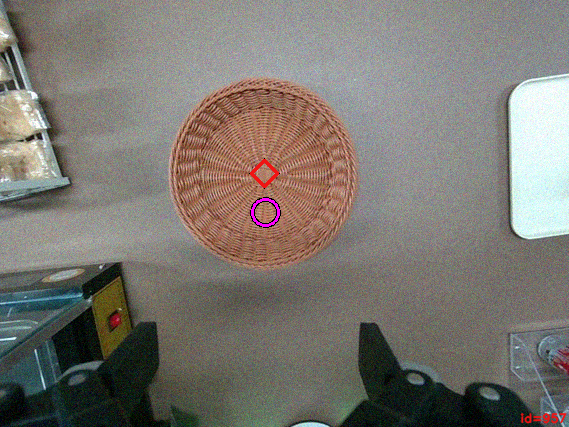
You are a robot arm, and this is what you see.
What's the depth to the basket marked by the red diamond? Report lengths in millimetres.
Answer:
578
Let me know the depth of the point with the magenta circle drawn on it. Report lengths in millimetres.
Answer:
588
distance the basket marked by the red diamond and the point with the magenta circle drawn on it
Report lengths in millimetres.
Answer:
65
